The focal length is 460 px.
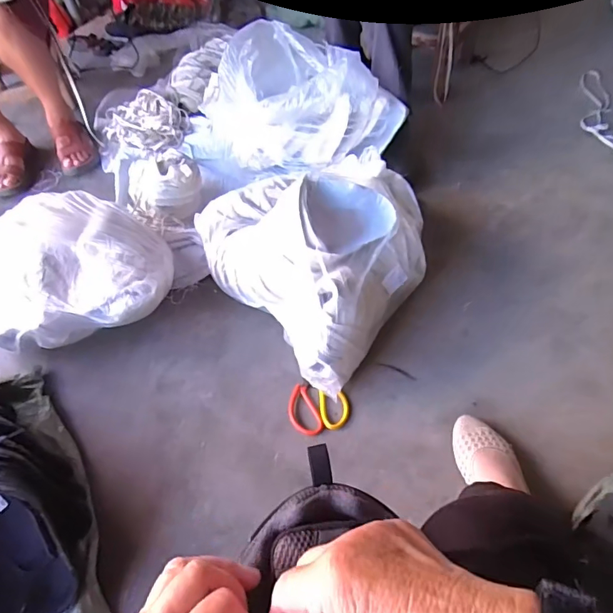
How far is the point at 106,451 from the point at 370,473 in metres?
0.475

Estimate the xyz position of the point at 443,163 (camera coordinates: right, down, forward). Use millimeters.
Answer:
(378, -395, 1274)

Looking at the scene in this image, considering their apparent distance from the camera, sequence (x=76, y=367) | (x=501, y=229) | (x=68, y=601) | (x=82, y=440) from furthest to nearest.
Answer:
1. (x=501, y=229)
2. (x=76, y=367)
3. (x=82, y=440)
4. (x=68, y=601)

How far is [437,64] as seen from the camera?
139.3 centimetres

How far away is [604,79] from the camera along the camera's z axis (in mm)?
1478

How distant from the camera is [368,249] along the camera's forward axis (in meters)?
0.838

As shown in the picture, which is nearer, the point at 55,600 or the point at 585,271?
the point at 55,600

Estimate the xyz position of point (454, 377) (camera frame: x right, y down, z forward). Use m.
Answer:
(0.279, 0.134, 0.870)

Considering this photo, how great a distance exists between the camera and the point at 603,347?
87.7 cm

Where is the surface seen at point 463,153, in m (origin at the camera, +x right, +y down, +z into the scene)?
(0.442, -0.431, 1.301)

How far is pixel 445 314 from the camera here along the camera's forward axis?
959 millimetres

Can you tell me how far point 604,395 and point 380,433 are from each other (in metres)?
0.408

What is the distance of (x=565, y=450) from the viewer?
2.513ft

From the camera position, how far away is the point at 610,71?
4.928 feet

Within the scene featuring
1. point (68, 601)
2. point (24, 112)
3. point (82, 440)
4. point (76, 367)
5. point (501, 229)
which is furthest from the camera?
point (24, 112)

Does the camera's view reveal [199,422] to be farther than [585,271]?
No

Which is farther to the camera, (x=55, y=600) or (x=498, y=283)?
(x=498, y=283)

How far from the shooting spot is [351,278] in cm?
80.3

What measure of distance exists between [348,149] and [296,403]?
671mm

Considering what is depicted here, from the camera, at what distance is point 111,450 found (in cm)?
83.9

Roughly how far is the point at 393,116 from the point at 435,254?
1.190 ft

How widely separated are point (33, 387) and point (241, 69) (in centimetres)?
88.5

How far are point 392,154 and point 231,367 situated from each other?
754 millimetres
